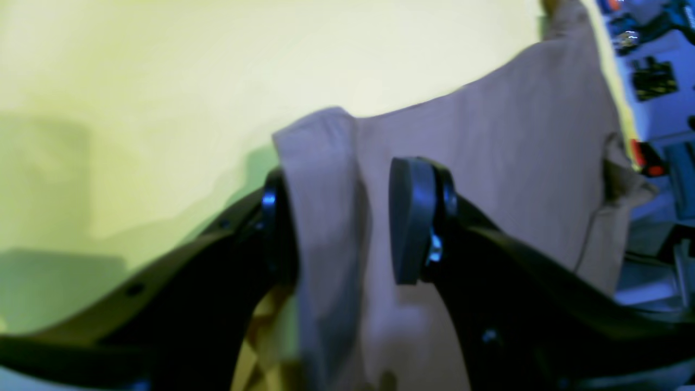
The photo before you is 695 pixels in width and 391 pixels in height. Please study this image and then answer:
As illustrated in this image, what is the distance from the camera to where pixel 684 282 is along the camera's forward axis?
926mm

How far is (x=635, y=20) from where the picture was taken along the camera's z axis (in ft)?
2.065

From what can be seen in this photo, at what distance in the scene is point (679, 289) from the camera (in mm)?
930
